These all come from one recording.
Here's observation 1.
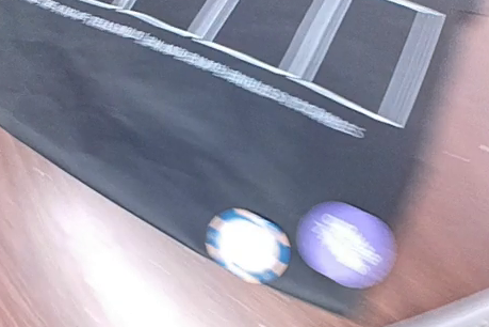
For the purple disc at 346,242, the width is 5 centimetres.
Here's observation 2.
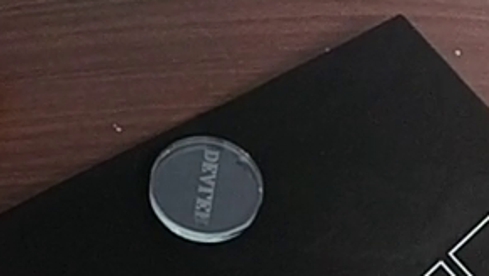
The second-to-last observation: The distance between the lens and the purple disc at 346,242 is 22 centimetres.
